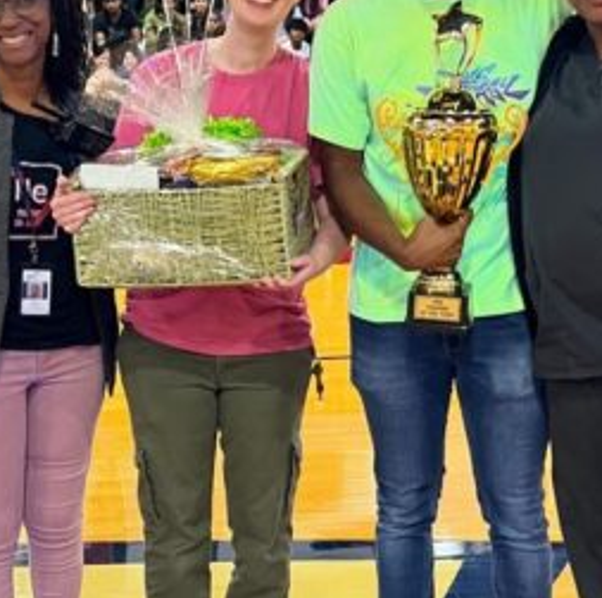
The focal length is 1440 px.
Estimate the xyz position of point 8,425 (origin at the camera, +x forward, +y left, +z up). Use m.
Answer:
(2.45, 0.49, -0.21)

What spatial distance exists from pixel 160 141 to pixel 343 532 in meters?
1.72

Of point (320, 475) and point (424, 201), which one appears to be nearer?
point (424, 201)

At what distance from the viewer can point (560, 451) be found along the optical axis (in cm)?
236

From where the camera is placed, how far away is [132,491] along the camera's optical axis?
4.11 m

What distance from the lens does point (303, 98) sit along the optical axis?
8.15 ft

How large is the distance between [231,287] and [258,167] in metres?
0.28

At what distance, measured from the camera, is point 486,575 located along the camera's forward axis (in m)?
3.47

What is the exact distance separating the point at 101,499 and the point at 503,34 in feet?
7.17

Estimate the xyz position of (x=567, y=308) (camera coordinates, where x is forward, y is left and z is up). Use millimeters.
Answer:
(2258, -417, -14)

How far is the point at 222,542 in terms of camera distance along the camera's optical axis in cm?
372

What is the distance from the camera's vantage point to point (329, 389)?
202 inches

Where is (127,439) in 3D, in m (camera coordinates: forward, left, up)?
(4.64, 0.56, -0.45)

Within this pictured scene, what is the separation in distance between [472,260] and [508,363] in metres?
0.18

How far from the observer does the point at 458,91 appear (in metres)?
2.22

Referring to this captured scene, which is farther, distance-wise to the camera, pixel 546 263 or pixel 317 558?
pixel 317 558

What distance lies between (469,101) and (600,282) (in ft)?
1.13

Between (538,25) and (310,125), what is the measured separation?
16.0 inches

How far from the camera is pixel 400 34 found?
7.56 feet

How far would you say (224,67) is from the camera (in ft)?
8.05

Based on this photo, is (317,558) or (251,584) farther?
(317,558)
